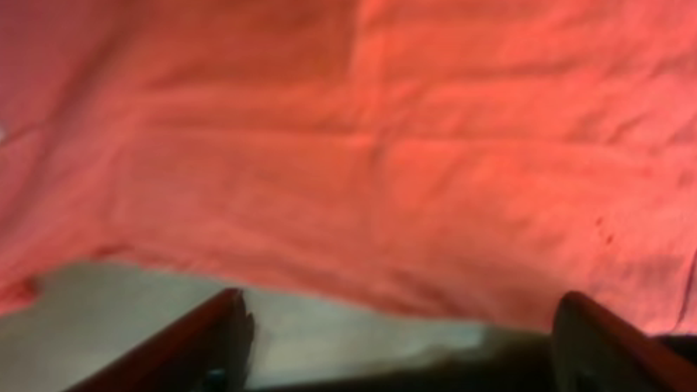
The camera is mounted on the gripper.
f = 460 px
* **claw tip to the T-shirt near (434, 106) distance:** 106 millimeters
